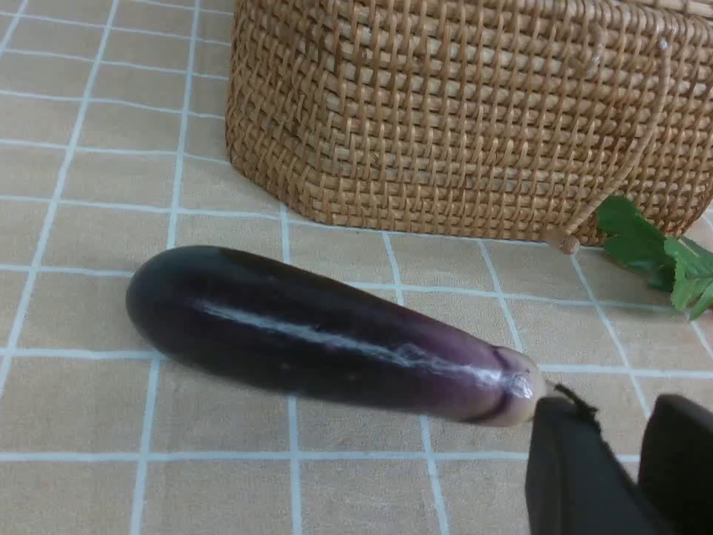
How far are point (334, 155) and point (526, 200) from each other in mm? A rough figure will do. Don't use digits. ninety-two millimetres
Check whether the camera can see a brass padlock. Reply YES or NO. NO
Estimate depth: the eggplant near (320, 342). Report lengths in mm. A rough figure will do. Don't use digits. (Use 'not visible' if it's out of view.) two hundred fourteen millimetres
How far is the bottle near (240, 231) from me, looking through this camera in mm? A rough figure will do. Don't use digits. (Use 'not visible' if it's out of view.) not visible
Does this frame include the basket? Reply YES or NO. YES
What's the depth to point (508, 51) in mm? A rough figure will do. Don't use digits. two hundred fifty-three millimetres
